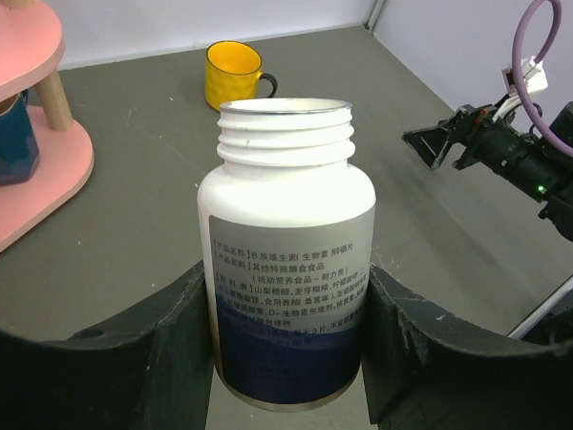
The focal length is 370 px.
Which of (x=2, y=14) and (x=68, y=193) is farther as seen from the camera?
(x=68, y=193)

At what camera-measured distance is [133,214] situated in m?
0.490

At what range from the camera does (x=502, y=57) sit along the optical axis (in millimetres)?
746

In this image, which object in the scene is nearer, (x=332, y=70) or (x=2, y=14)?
(x=2, y=14)

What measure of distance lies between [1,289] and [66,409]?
17.95 inches

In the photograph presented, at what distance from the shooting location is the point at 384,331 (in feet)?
0.325

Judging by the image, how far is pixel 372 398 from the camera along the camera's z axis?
11.1cm

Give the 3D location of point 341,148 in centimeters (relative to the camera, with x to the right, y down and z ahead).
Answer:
(1.4, -1.7, 9.4)

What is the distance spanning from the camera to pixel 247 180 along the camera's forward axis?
0.091m

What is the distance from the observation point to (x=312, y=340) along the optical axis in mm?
100

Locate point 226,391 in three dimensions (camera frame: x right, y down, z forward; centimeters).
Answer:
(-6.4, 19.0, 39.9)

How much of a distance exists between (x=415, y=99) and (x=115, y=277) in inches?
26.53

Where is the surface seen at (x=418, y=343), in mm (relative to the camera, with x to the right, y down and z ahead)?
(26, 26, 74)

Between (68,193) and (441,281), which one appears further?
(441,281)

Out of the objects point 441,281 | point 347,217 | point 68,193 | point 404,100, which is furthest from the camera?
point 404,100

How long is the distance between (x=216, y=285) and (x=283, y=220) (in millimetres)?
30

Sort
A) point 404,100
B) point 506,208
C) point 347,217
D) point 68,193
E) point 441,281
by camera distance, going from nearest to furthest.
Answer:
point 347,217 → point 68,193 → point 441,281 → point 506,208 → point 404,100

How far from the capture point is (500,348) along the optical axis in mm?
62

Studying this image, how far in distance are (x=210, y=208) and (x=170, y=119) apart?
552 mm

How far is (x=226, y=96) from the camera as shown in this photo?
1.969ft

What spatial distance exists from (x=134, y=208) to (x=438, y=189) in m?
0.496

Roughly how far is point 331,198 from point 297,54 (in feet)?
2.518

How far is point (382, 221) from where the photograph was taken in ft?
1.908
